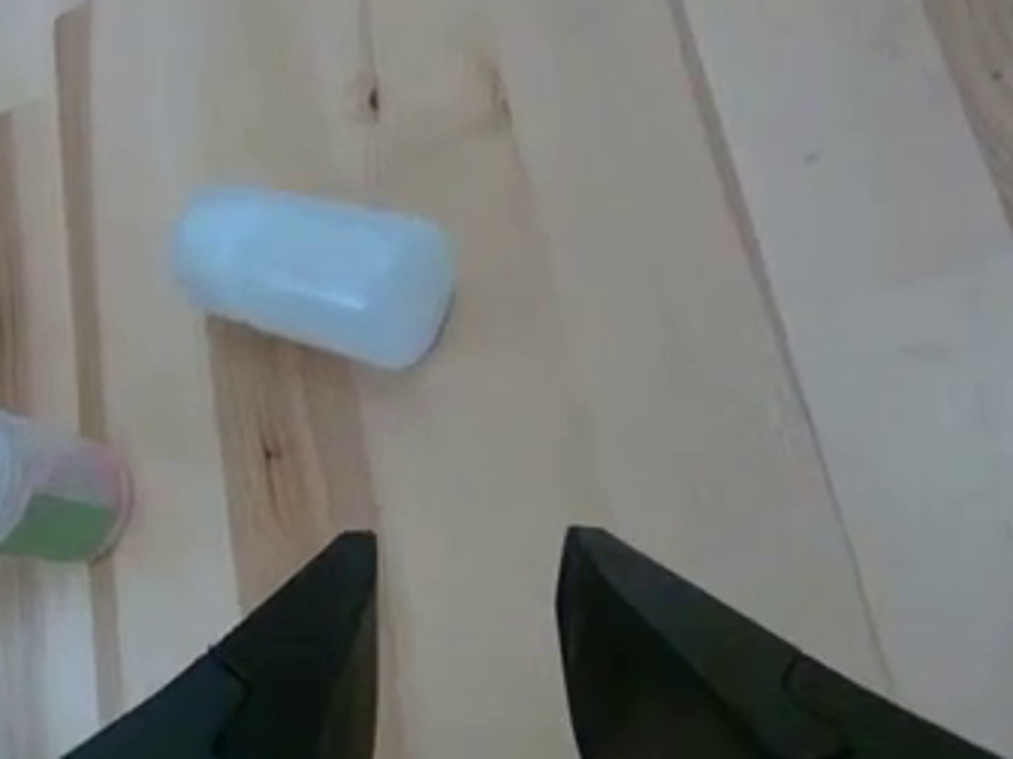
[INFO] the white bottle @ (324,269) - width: 31 millimetres.
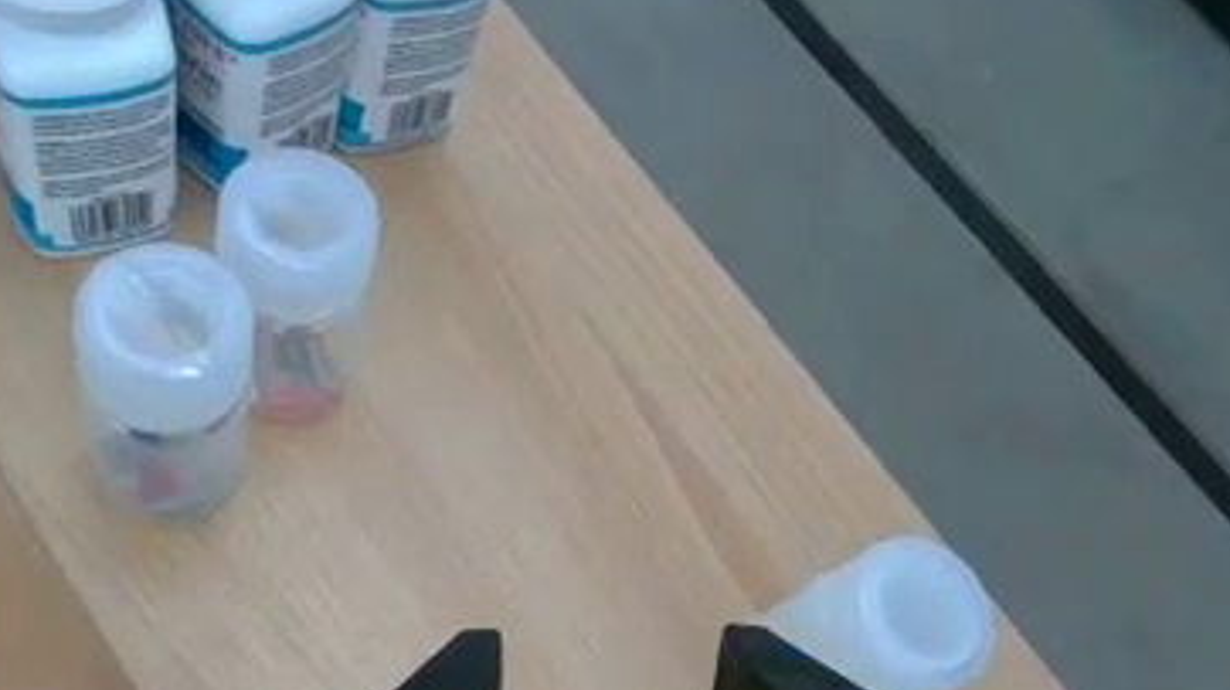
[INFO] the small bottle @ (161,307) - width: 30 millimetres.
